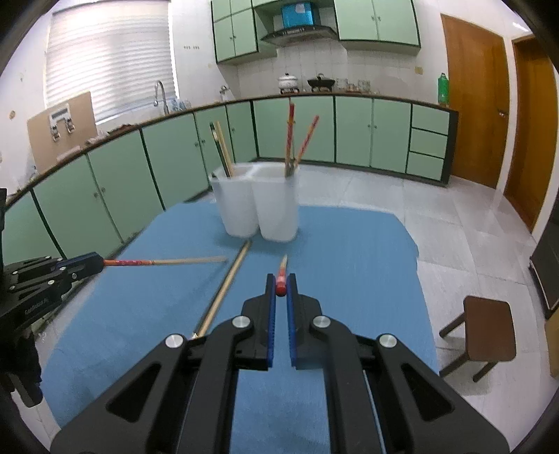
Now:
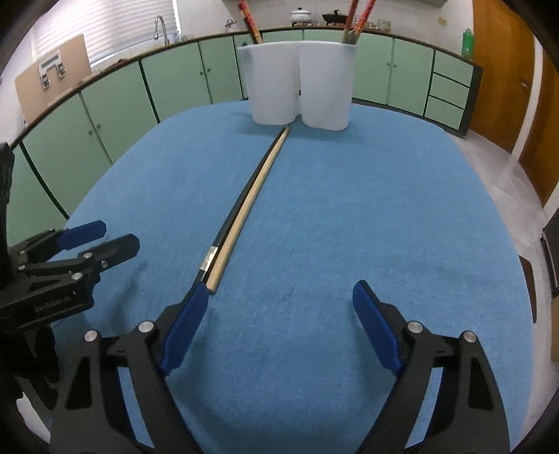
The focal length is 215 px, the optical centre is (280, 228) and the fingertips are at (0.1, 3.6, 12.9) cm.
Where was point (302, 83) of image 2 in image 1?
[257, 208]
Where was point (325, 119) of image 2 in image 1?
[276, 234]
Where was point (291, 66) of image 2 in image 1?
[249, 196]
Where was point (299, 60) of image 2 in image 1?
[254, 192]
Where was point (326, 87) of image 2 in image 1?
[274, 211]
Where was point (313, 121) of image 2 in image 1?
[268, 235]
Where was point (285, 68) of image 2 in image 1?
[244, 198]
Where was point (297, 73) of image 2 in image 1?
[253, 200]
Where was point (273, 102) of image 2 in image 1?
[238, 220]
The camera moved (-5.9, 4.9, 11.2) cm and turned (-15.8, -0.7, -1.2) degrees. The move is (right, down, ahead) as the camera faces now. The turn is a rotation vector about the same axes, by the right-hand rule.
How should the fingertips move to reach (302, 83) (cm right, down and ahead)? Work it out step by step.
Match in image 1: (257, 208)
Lens distortion: too large to triangulate
Depth by eye ≈ 22.2 cm
Right of the camera ≈ 2.7 cm
Down from the camera ≈ -18.1 cm
From the fingertips = (right, down, depth) - fingertips = (2.7, -18.1, 22.2) - (0.1, 3.6, 12.9) = (2.6, -21.7, 9.3) cm
Would the fingertips close on that exact spot? no
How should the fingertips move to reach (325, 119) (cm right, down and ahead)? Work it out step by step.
Match in image 1: (276, 234)
Lens distortion: too large to triangulate
Depth by eye ≈ 24.9 cm
Right of the camera ≈ 5.8 cm
Down from the camera ≈ -14.1 cm
From the fingertips = (right, down, depth) - fingertips = (5.8, -14.1, 24.9) - (0.1, 3.6, 12.9) = (5.7, -17.7, 12.0) cm
Would the fingertips close on that exact spot? no
